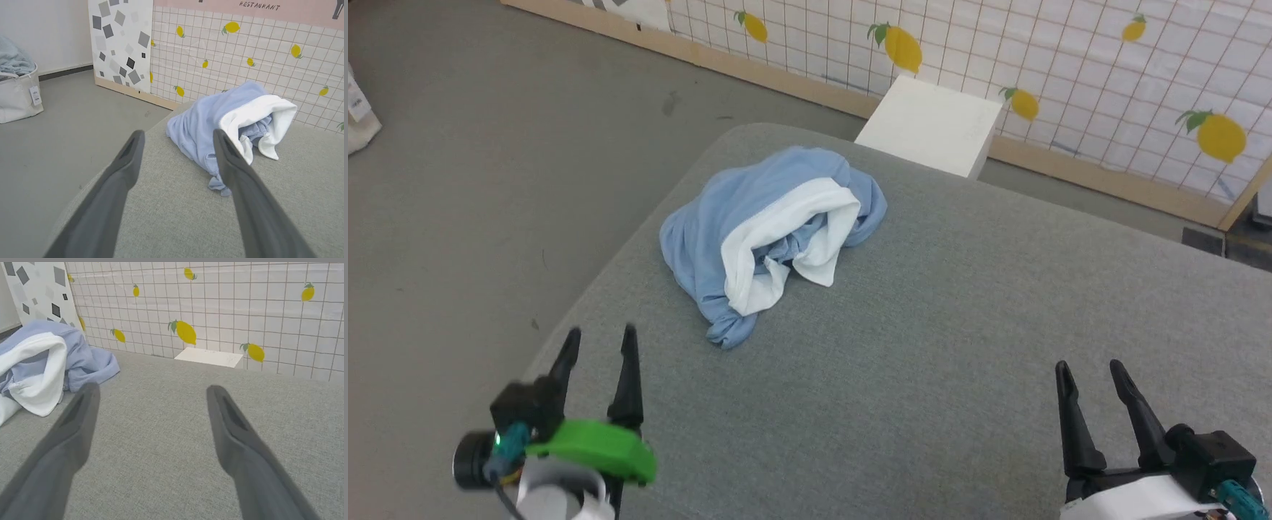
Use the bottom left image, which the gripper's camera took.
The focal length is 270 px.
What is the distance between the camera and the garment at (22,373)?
Roughly 33.7cm.
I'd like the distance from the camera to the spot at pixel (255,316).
Estimated at 80.9cm.
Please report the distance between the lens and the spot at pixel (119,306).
Its depth is about 104.0cm.
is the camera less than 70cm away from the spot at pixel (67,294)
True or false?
False
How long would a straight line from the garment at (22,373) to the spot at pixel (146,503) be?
Around 23.6cm.
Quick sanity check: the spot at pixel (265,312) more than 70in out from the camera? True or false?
False
